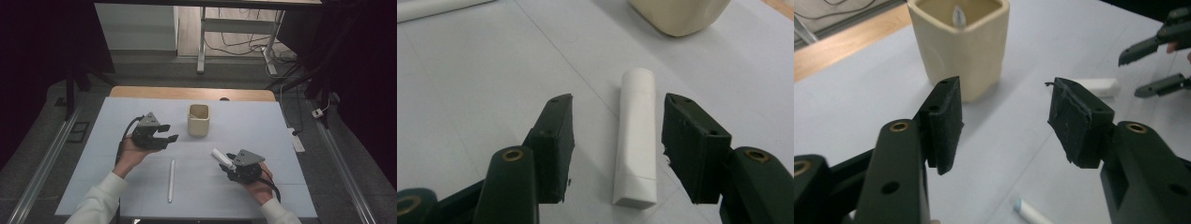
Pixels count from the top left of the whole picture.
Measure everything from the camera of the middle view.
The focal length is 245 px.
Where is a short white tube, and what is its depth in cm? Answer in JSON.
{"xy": [636, 134], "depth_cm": 14.3}
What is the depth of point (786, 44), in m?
0.276
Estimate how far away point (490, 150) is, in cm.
14.2
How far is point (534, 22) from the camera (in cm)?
21.6
